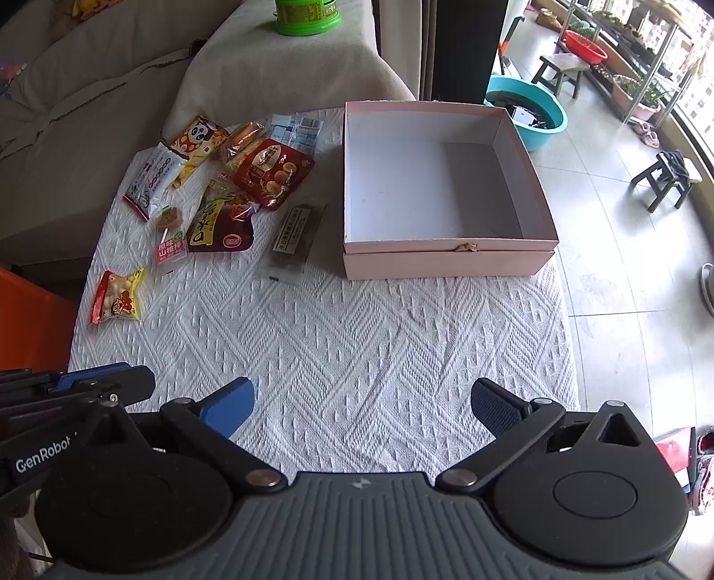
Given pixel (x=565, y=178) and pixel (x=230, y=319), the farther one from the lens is pixel (x=565, y=178).
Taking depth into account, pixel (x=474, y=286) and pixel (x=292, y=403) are 8.4 inches apart.
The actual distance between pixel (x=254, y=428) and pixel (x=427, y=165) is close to 14.0 inches.
